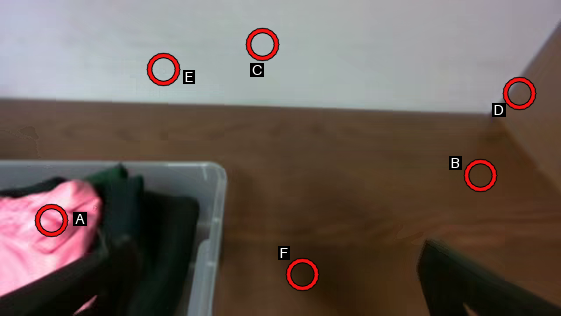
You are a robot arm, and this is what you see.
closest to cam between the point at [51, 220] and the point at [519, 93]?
The point at [51, 220].

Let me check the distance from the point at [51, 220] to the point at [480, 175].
Roughly 26.6 inches.

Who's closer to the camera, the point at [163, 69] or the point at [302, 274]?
The point at [302, 274].

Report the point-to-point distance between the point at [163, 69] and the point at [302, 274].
Roughly 19.4 inches.

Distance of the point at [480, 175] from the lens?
Roughly 21.8 inches.

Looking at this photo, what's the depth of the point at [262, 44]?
Roughly 22.5 inches.

